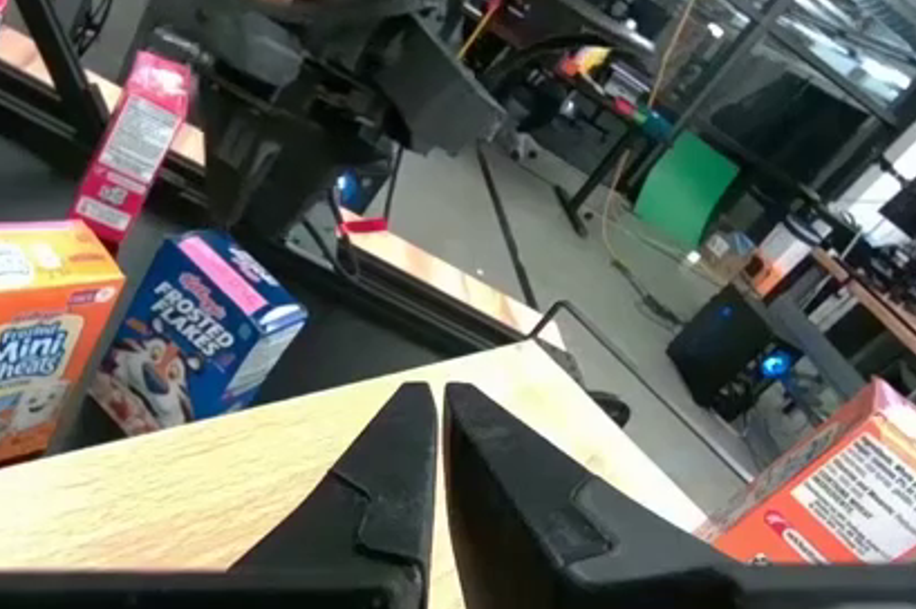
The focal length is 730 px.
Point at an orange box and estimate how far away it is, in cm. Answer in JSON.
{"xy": [12, 287], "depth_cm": 28.3}
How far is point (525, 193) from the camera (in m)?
4.474
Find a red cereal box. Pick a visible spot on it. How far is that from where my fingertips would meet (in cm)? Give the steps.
Where the fingertips would meet: pixel (452, 421), depth ~ 10.9 cm
Red cereal box: pixel (151, 110), depth ~ 48.6 cm
Ahead = object depth - fingertip depth = 48.6 - 10.9 = 37.7 cm
Right of the fingertips ~ -16.5 cm
Down from the fingertips ~ -14.3 cm
Total distance = sqrt(ahead**2 + right**2 + down**2) = sqrt(37.7**2 + (-16.5)**2 + (-14.3)**2) = 43.6 cm
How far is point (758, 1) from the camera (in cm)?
402.8
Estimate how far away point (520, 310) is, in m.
0.851
